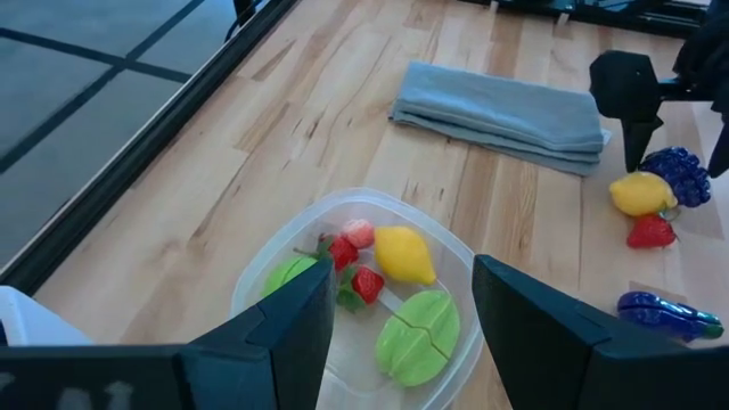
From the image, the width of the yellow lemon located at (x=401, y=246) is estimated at 4.4 centimeters.
